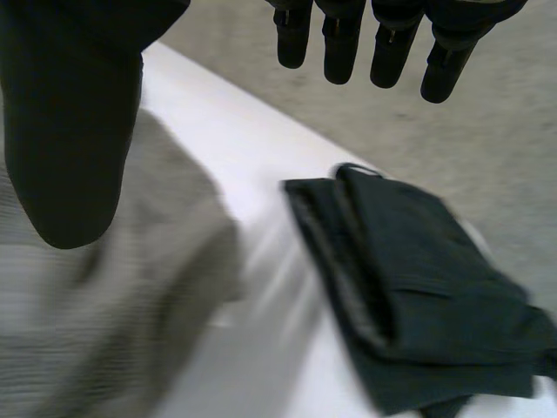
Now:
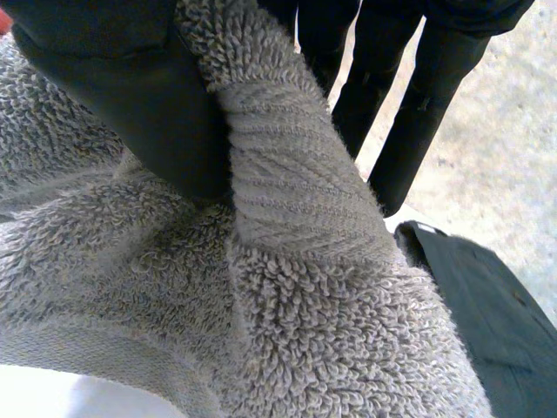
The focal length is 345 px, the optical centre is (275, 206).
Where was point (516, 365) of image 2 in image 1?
[434, 294]
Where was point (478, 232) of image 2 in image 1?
[435, 185]
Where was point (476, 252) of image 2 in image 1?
[417, 196]
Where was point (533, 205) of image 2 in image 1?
[490, 157]
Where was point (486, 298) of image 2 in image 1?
[416, 235]
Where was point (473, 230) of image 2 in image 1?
[431, 184]
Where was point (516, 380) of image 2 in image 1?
[431, 308]
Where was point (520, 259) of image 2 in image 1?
[479, 211]
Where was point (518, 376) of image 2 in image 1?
[434, 304]
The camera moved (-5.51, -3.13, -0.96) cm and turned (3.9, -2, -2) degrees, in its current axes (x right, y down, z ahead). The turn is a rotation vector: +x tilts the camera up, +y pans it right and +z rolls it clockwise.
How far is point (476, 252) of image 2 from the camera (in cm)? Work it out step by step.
Same point in image 1: (417, 196)
Lens distortion: small
With the camera's turn undone = (417, 196) rotated by (-3.9, 2, 2) degrees = (431, 225)
Disparity in x = 431 - 476 = -45 px
Pixels from centre = 431 - 275 = 156 px
Depth = (focal length × move right - pixels from centre × move ahead) / disparity = (345 × (-5.51) - 156 × (-0.96)) / (-45) = (-1900.95 - (-149.76)) / (-45) = -1751.19 / (-45) = 38.9 cm
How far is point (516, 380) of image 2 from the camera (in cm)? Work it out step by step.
Same point in image 1: (431, 308)
Lens distortion: small
With the camera's turn undone = (431, 308) rotated by (-3.9, 2, 2) degrees = (445, 342)
Disparity in x = 445 - 516 = -71 px
Pixels from centre = 445 - 275 = 170 px
Depth = (focal length × move right - pixels from centre × move ahead) / disparity = (345 × (-5.51) - 170 × (-0.96)) / (-71) = (-1900.95 - (-163.2)) / (-71) = -1737.75 / (-71) = 24.5 cm
